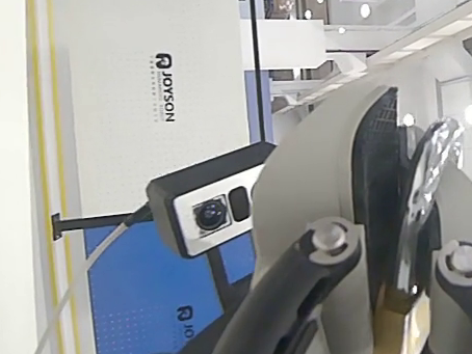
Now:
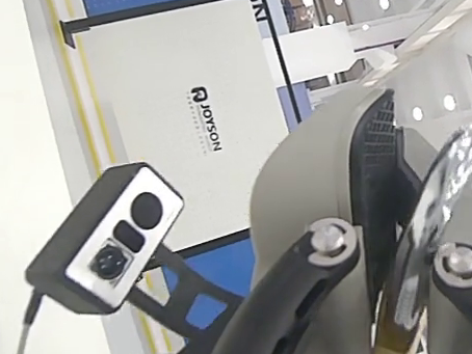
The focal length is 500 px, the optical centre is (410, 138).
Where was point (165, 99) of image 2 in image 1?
[127, 58]
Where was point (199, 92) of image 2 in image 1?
[163, 59]
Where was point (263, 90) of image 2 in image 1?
[230, 70]
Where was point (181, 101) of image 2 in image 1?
[143, 64]
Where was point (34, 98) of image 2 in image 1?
[17, 33]
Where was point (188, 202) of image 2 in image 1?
[126, 169]
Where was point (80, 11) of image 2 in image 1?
out of view
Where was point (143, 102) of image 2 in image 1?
[102, 56]
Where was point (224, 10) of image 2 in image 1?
out of view
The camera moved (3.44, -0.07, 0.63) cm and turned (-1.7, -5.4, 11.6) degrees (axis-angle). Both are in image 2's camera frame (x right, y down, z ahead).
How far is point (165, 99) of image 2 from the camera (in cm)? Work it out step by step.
Same point in image 1: (127, 58)
Lens distortion: too large to triangulate
Depth by eye: about 296.6 cm
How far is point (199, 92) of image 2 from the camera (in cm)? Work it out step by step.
Same point in image 1: (163, 59)
Lens distortion: small
Without the rotation = (163, 59) rotated by (1.7, 5.4, -11.6) degrees = (206, 92)
Parallax in x = 206 - 199 = 7 px, too small to triangulate
Depth by eye: about 299.9 cm
